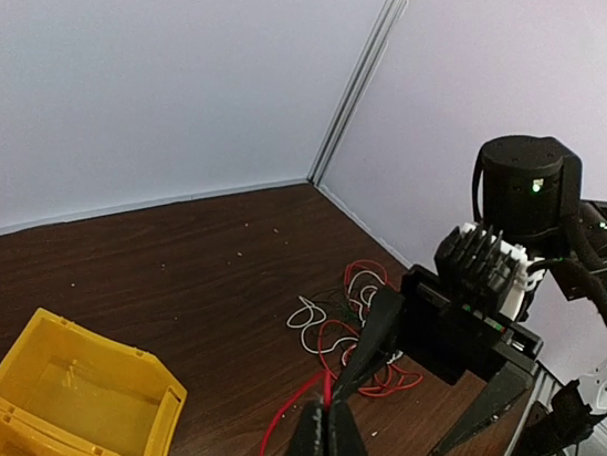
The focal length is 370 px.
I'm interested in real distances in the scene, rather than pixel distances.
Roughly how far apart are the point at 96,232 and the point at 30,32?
321 millimetres

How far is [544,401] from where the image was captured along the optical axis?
0.570 meters

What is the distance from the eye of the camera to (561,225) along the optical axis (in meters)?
0.220

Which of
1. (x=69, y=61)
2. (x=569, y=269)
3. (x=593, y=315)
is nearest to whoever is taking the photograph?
(x=569, y=269)

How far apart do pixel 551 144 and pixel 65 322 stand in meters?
0.460

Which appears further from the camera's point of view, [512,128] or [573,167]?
[512,128]

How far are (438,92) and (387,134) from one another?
158 millimetres

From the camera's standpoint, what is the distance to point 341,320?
0.588m

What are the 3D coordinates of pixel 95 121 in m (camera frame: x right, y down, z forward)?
(-0.321, -0.162, 0.496)

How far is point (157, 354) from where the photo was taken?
423 mm

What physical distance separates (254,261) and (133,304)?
8.91 inches

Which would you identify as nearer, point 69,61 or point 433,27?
point 69,61

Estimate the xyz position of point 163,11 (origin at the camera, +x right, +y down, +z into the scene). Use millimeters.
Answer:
(-209, -314, 456)

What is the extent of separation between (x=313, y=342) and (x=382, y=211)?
0.434 meters

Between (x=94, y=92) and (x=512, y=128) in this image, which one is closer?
(x=94, y=92)

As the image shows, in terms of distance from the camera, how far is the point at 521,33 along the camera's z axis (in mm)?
565

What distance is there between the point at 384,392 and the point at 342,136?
2.058 ft

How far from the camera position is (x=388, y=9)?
0.732 meters

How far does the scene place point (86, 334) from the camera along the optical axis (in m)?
0.324

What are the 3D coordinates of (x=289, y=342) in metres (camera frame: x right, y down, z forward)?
(-0.021, 0.163, 0.515)

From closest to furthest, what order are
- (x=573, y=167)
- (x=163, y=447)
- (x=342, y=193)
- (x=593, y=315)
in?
(x=573, y=167), (x=163, y=447), (x=593, y=315), (x=342, y=193)

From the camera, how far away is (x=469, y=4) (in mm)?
622

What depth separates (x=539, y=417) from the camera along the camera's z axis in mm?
516
